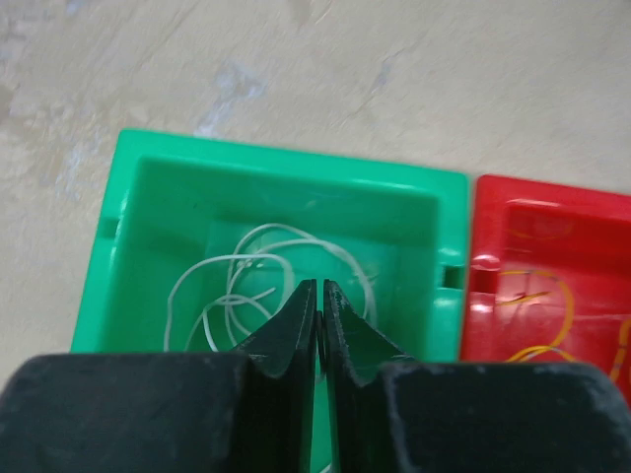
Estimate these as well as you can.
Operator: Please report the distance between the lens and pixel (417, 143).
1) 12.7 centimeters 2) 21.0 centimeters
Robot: 2
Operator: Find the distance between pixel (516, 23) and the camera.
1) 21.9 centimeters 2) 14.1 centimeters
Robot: 1
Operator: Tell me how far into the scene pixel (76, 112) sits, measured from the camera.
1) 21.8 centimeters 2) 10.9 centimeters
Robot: 1
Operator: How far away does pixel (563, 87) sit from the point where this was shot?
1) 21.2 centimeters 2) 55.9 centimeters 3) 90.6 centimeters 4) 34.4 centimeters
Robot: 1
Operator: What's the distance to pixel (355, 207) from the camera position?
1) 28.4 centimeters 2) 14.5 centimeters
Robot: 2
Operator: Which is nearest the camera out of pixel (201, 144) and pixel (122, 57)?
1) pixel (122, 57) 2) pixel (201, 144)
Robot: 2
